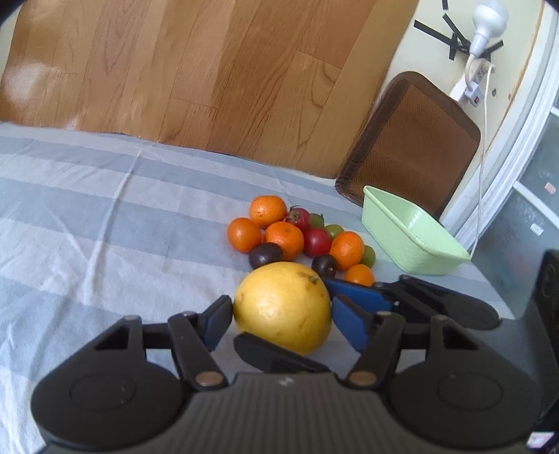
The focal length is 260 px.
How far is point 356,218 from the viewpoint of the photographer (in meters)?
0.421

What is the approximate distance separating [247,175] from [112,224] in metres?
0.241

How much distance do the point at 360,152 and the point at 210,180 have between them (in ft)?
1.052

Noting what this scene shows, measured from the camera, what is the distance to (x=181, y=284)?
0.177m

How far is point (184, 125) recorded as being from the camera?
0.394m

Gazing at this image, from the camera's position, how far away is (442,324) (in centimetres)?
8.2

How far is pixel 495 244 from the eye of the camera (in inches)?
22.25

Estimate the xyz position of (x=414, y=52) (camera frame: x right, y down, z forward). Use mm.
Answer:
(262, -383, 378)

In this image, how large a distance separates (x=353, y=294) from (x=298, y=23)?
1.402 feet

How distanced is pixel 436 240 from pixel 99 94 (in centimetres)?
65.6

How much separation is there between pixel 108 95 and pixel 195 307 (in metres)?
0.407

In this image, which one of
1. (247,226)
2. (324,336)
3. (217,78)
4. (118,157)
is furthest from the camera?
(217,78)

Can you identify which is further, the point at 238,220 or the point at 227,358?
the point at 238,220

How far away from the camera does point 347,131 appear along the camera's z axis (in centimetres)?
47.4

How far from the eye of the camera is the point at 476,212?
63.4 centimetres

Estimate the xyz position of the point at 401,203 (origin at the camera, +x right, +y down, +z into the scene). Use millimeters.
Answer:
(216, -69, 451)

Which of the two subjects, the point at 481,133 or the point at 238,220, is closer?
the point at 238,220

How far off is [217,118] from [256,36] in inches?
6.36

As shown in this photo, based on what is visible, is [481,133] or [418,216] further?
[481,133]

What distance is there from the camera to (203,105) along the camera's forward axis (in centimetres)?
38.3

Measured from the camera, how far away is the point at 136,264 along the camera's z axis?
170mm

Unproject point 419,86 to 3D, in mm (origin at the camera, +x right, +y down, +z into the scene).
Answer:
(265, -306, 401)

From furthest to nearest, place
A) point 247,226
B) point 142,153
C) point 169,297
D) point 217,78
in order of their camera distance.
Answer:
point 217,78, point 142,153, point 247,226, point 169,297
